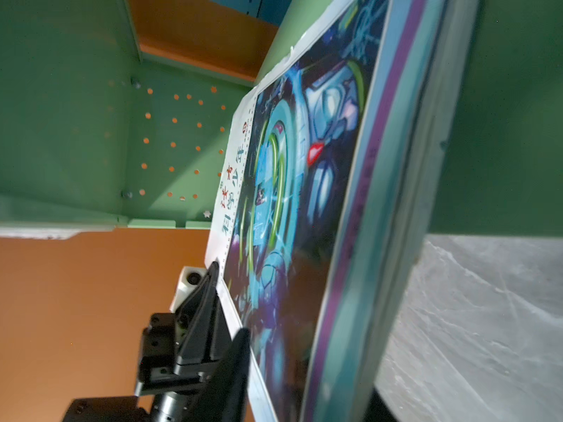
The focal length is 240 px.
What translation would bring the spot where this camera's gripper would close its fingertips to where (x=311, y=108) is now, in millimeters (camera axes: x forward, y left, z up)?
(21, -14, 96)

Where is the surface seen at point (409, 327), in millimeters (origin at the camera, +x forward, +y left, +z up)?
(230, -125, -106)

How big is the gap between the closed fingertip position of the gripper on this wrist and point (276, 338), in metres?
0.009

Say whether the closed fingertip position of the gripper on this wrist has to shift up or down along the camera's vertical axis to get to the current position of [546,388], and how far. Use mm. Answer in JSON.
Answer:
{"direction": "down", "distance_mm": 52}

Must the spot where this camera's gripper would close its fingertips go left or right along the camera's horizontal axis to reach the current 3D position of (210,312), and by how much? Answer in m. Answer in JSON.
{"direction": "left", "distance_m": 0.067}

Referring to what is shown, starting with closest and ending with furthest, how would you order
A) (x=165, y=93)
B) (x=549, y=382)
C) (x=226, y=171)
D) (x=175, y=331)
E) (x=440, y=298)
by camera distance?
1. (x=549, y=382)
2. (x=440, y=298)
3. (x=175, y=331)
4. (x=226, y=171)
5. (x=165, y=93)

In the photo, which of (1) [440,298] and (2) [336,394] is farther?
(1) [440,298]

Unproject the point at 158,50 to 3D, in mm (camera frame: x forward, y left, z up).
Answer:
(309, 160, 197)

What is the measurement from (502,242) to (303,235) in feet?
0.513

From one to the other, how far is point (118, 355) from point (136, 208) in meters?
0.559

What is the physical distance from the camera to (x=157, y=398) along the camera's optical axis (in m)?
0.232

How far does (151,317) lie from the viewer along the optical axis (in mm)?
254

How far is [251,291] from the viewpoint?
0.146 m

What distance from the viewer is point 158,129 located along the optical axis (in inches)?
11.88

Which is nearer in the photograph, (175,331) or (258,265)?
(258,265)

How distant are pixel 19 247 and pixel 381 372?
86.3cm

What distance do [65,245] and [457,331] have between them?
866 mm

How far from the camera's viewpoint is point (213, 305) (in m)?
0.229

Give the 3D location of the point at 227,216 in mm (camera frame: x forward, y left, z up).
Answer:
(242, 54, -4)

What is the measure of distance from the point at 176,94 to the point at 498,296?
0.382m

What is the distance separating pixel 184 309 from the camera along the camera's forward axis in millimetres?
250

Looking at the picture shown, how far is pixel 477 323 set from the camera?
0.576 feet

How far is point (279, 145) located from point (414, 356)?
0.223 m

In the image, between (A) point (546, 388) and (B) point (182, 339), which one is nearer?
(A) point (546, 388)

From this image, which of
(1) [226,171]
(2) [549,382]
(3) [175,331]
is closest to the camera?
(2) [549,382]

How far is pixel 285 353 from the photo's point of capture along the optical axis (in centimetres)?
9.6

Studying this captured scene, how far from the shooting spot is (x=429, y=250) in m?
0.213
